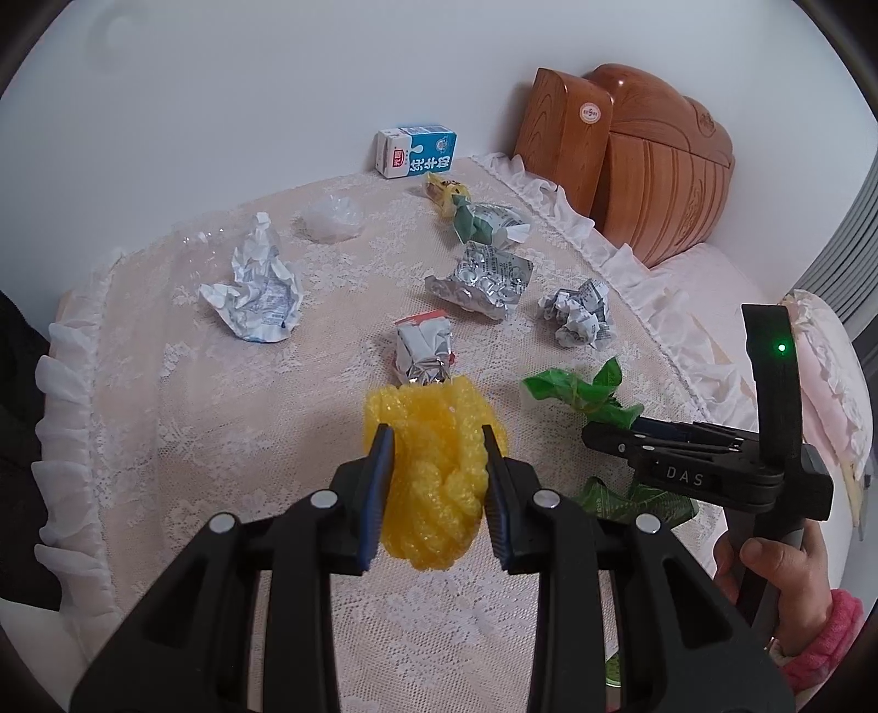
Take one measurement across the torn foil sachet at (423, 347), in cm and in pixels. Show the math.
Actual span ≈ 3.9 cm
Endpoints: (396, 351), (451, 345)
Span in pixels = √((451 − 396)² + (351 − 345)²) = 55 px
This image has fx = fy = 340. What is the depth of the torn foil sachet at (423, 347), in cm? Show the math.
Depth = focal length × actual span ÷ span in pixels = 340 × 3.9 ÷ 55 = 24.1 cm
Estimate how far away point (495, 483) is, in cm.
8.8
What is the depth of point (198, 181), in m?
0.294
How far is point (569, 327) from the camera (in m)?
0.256
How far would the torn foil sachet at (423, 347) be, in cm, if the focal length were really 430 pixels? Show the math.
Depth = focal length × actual span ÷ span in pixels = 430 × 3.9 ÷ 55 = 30.5 cm
